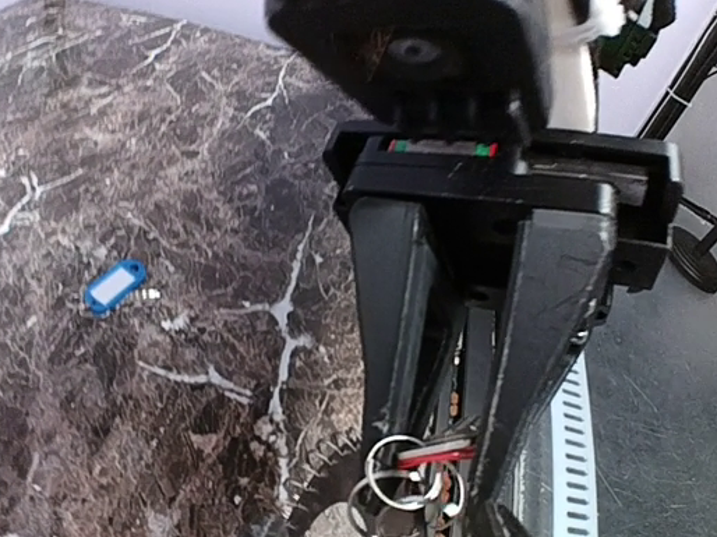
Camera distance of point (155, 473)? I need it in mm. 215
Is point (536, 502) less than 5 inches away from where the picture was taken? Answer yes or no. no
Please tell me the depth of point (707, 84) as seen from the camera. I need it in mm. 652
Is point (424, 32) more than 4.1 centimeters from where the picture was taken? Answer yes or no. yes
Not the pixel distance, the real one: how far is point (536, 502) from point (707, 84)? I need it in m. 0.804
